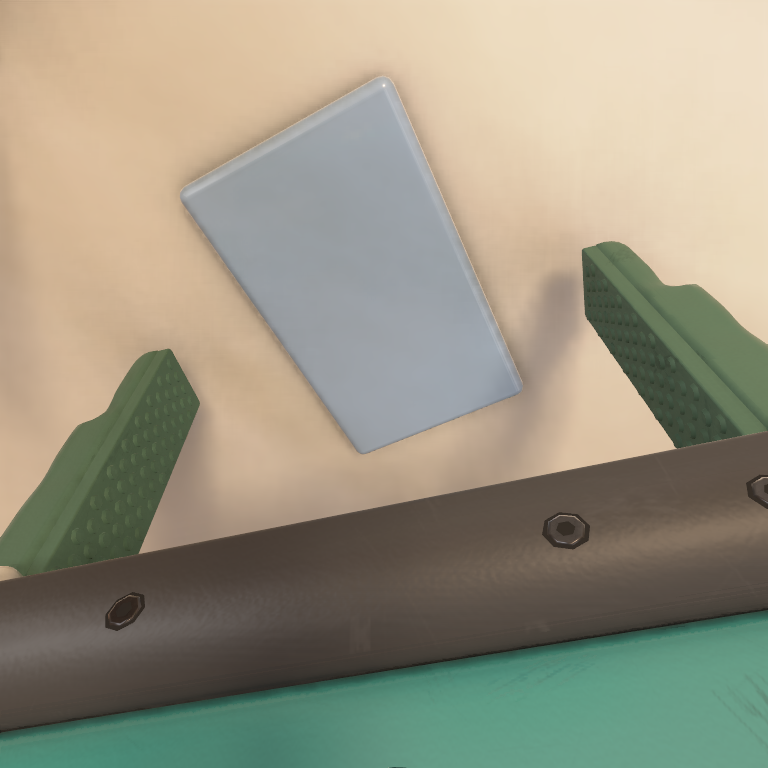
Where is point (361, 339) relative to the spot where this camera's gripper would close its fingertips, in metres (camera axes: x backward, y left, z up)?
(-0.011, 0.004, -0.001)

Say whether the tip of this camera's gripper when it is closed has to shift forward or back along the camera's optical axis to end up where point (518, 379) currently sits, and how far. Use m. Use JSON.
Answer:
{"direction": "forward", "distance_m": 0.022}

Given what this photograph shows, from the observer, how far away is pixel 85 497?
107 mm

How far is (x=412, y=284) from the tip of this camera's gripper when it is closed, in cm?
1.7

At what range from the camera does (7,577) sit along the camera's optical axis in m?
0.089

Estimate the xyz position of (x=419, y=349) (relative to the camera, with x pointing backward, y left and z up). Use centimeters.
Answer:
(-16.6, -1.1, 1.0)

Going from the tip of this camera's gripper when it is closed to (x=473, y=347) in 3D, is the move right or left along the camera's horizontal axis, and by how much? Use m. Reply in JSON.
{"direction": "right", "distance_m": 0.029}

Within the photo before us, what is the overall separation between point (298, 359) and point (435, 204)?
0.196ft

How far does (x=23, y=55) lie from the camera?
0.126 meters

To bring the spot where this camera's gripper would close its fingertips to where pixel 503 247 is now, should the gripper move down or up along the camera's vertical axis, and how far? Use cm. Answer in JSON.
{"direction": "up", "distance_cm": 2.3}

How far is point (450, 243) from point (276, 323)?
0.176 ft

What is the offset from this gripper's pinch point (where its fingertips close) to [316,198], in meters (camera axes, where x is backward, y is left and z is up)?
(0.012, 0.015, 0.032)

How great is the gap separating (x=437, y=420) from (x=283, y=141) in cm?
9.4

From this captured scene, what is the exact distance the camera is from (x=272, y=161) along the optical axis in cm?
13.4

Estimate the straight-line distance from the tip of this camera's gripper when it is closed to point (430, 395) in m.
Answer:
0.034

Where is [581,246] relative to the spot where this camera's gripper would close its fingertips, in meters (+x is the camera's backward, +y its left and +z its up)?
(-0.003, -0.057, 0.024)

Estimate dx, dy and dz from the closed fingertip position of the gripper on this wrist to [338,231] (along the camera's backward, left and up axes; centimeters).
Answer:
(0.7, 1.0, 2.5)

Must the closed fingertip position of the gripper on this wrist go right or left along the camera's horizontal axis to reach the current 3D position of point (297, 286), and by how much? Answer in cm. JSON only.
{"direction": "left", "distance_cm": 2.2}

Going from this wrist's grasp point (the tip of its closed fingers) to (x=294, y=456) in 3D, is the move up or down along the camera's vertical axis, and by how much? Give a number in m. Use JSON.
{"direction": "down", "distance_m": 0.040}

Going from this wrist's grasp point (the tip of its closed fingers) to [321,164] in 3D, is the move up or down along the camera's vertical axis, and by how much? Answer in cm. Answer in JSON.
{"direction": "up", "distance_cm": 3.9}
